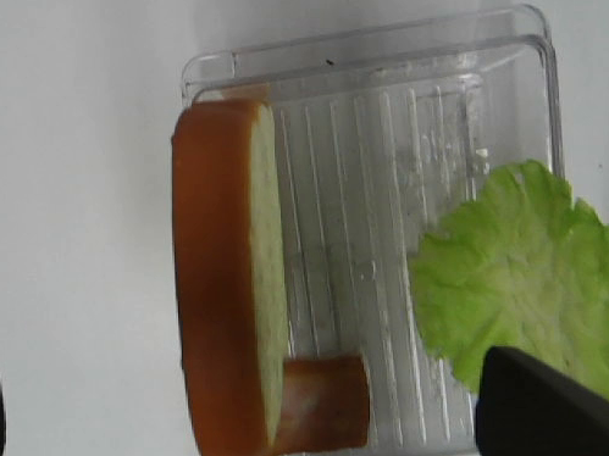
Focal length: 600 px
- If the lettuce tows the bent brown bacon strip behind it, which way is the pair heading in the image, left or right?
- right
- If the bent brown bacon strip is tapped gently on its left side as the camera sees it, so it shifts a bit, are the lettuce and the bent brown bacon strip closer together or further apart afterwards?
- closer together
